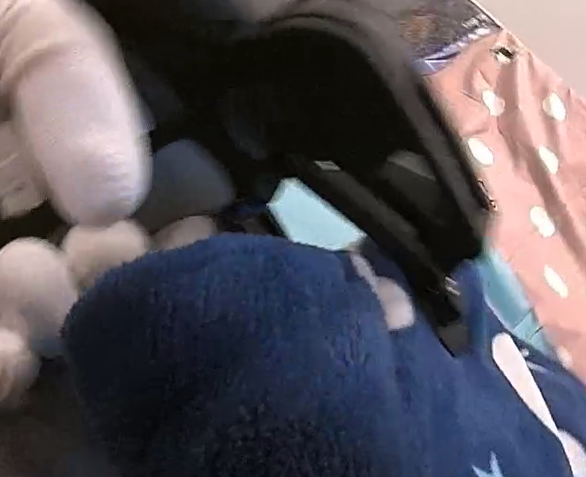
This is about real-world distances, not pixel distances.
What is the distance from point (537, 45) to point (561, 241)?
621 millimetres

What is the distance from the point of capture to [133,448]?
0.225 feet

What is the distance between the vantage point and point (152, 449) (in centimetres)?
6.8

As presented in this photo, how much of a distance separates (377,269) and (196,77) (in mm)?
77

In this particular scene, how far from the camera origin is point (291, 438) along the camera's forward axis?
0.207ft

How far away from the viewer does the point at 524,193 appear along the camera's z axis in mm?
956

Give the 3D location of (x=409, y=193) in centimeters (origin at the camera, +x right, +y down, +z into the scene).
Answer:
(2.7, -1.1, 11.1)

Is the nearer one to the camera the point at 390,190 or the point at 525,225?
the point at 390,190

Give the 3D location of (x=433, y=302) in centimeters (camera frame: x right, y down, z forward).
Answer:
(4.1, 1.8, 13.8)

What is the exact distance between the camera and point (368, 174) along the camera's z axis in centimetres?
11.3

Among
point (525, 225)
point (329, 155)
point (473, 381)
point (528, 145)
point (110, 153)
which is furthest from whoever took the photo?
point (528, 145)

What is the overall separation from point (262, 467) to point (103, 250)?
0.051 m

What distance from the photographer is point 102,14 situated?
3.16 inches

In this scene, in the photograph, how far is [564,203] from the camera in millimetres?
956

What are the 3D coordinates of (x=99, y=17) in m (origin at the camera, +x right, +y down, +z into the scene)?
(-0.036, -0.043, 0.081)

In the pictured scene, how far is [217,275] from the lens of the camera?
68 mm

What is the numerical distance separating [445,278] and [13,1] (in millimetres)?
123

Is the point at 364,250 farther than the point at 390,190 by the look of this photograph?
Yes

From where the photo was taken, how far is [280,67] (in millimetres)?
91

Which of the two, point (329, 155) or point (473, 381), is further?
point (473, 381)

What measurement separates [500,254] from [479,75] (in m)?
0.585

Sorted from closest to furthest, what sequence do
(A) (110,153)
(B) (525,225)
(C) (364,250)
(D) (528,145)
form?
(A) (110,153) → (C) (364,250) → (B) (525,225) → (D) (528,145)

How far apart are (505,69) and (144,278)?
126.4 centimetres
